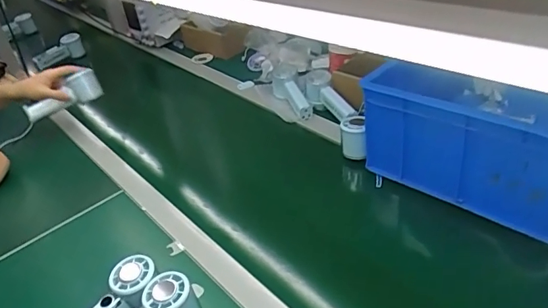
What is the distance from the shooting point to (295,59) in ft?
3.731

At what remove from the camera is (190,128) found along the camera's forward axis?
5.257 feet

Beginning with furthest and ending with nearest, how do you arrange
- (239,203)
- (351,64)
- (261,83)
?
(239,203) > (261,83) > (351,64)

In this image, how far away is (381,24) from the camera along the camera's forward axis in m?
0.218

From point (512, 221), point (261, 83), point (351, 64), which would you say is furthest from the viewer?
point (261, 83)

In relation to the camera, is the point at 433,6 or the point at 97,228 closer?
the point at 433,6

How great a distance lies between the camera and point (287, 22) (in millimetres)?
286

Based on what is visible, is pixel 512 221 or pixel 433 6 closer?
pixel 433 6

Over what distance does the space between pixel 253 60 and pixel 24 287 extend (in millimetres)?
707

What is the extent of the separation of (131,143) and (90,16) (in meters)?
0.513

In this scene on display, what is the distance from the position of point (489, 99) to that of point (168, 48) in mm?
839

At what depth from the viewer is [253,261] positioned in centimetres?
140.3

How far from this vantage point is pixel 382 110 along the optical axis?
70.7 cm

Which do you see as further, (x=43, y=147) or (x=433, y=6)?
(x=43, y=147)

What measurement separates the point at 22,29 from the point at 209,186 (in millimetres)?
889

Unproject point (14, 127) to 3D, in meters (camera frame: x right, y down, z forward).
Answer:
(-0.552, -0.057, 0.986)

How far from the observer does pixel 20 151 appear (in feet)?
3.237

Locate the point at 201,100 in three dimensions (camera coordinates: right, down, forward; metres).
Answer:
(-0.218, -0.162, 1.403)

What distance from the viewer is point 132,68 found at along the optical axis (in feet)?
4.960

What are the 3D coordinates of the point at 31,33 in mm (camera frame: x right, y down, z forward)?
(-871, -433, 1671)

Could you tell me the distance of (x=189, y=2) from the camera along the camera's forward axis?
366 millimetres

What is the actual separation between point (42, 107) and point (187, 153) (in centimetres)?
79.9

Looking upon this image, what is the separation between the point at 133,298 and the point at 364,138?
0.454 meters
